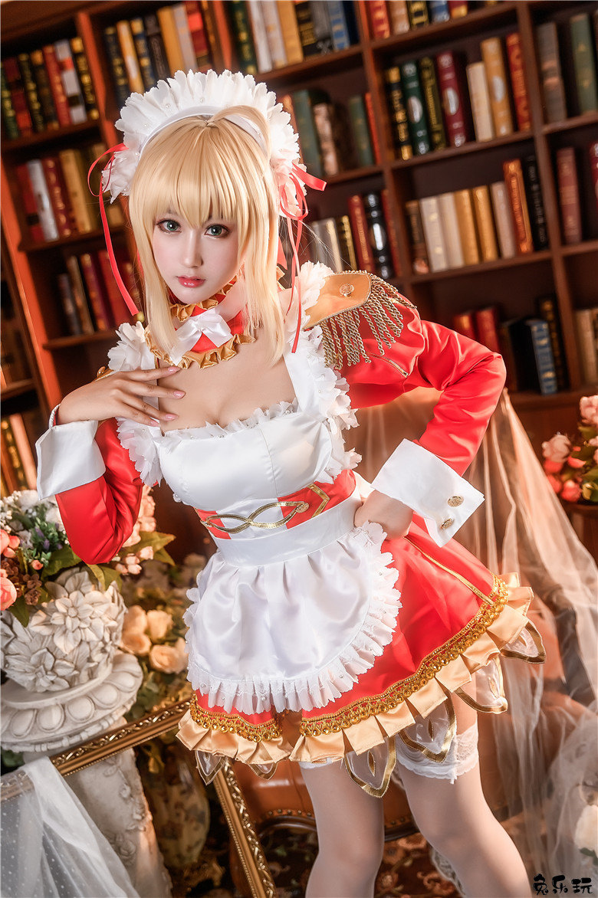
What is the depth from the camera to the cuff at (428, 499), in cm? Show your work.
Opposite edges: (388, 457), (464, 522)
Actual size across the line of sight ≈ 14.9 cm
Apparent size = √((464 - 388)² + (522 - 457)²) = 100 px
Focal length ≈ 1000 px
Distance = focal length · actual size / apparent size = 1000 · 14.9 / 100 = 149.0 cm
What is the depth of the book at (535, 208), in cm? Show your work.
Opposite edges: (528, 155), (542, 250)
Actual size across the line of sight ≈ 26.7 cm
Apparent size = √((542 - 528)² + (250 - 155)²) = 96 px
Distance = focal length · actual size / apparent size = 1000 · 26.7 / 96 = 278.1 cm
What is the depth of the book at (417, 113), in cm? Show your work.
Opposite edges: (408, 61), (423, 154)
Actual size across the line of sight ≈ 27.2 cm
Apparent size = √((423 - 408)² + (154 - 61)²) = 94 px
Distance = focal length · actual size / apparent size = 1000 · 27.2 / 94 = 289.4 cm
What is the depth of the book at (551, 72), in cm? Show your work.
Opposite edges: (546, 22), (556, 122)
Actual size across the line of sight ≈ 25.7 cm
Apparent size = √((556 - 546)² + (122 - 22)²) = 100 px
Distance = focal length · actual size / apparent size = 1000 · 25.7 / 100 = 257.0 cm
